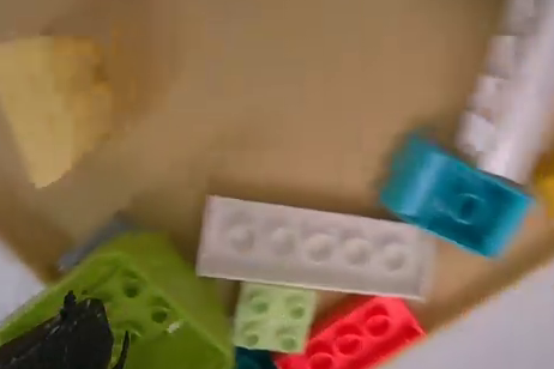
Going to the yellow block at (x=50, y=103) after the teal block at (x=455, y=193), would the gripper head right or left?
left

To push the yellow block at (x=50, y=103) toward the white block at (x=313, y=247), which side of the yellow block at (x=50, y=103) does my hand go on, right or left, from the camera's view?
left

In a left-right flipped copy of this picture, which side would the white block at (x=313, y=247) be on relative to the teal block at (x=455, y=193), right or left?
right

